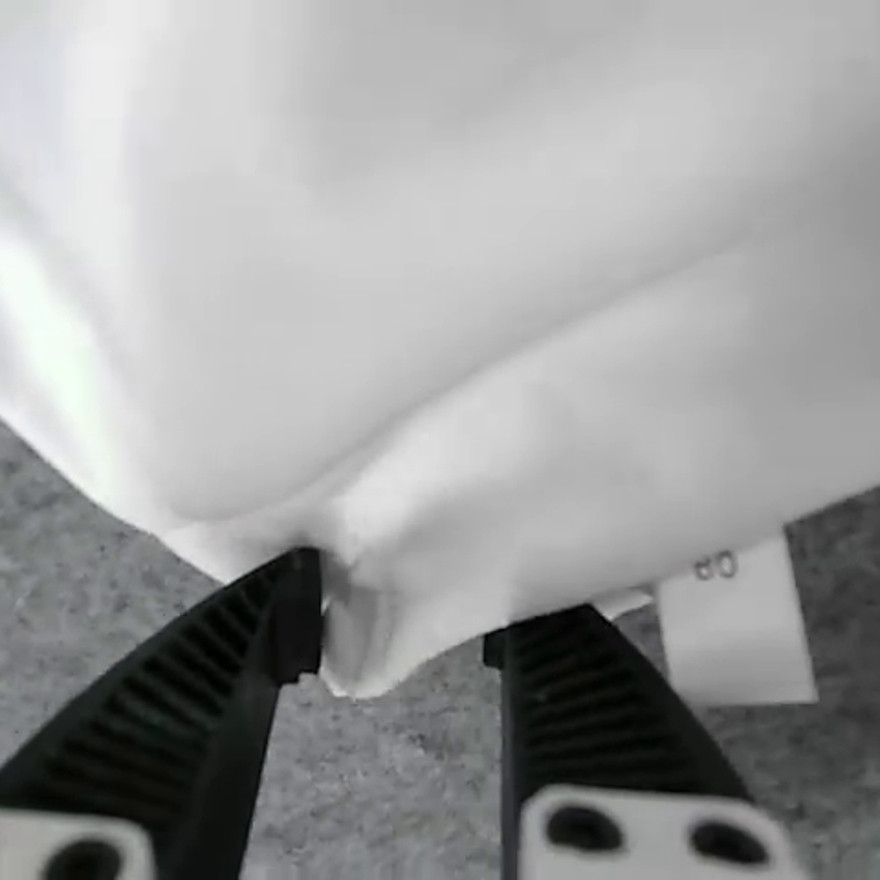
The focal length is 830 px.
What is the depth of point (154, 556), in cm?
12.4
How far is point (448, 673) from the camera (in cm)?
13.7
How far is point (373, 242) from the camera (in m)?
0.101
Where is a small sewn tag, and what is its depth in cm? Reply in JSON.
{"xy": [730, 613], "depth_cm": 11.8}
